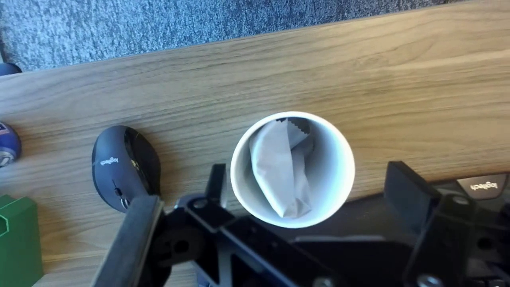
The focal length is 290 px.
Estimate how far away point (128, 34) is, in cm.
101.4
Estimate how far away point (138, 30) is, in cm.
101.0
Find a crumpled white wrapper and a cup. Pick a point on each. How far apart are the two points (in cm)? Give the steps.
Crumpled white wrapper: at (274, 167), depth ≈ 22.5 cm
Cup: at (334, 172), depth ≈ 23.5 cm
Difference across the image ≈ 4.9 cm
Depth difference = 23.5 - 22.5 = 1.0 cm
Distance = √(difference across the image² + depth difference²) = √(4.9² + 1.0²) = 5.0 cm
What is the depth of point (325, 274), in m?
0.071
